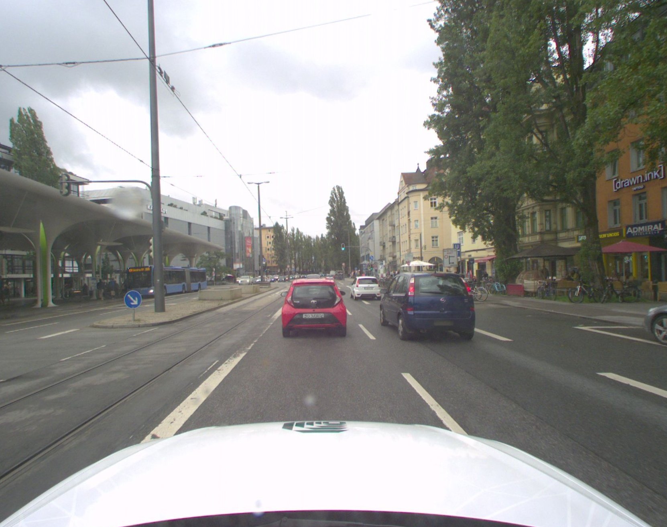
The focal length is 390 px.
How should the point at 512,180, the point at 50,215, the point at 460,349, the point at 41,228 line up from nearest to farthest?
the point at 460,349, the point at 512,180, the point at 50,215, the point at 41,228

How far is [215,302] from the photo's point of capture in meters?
22.2

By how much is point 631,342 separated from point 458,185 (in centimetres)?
1884

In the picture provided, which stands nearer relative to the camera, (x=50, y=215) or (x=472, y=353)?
(x=472, y=353)

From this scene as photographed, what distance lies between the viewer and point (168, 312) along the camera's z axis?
614 inches

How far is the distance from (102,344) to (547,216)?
115ft

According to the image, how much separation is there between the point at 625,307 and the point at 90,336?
60.2 feet

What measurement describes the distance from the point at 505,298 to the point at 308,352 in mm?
17171

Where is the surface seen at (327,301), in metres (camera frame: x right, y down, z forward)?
(-0.18, 0.89, 9.18)

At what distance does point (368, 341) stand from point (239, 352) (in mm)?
2950

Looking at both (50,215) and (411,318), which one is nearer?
(411,318)

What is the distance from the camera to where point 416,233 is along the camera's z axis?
79152mm

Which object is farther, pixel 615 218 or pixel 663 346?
pixel 615 218

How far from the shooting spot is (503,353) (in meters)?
7.55

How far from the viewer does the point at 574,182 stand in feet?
60.8

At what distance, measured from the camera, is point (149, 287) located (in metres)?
33.9

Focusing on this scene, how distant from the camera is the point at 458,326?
27.8ft

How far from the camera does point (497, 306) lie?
1792cm

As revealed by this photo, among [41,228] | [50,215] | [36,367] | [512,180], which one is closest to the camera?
[36,367]

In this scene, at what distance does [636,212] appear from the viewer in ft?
85.7

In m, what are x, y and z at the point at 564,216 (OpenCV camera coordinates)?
(18.78, -3.73, 33.43)

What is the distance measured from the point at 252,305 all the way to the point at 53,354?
12.8 meters

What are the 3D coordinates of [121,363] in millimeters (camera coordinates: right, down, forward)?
(-3827, 1769, 6700)
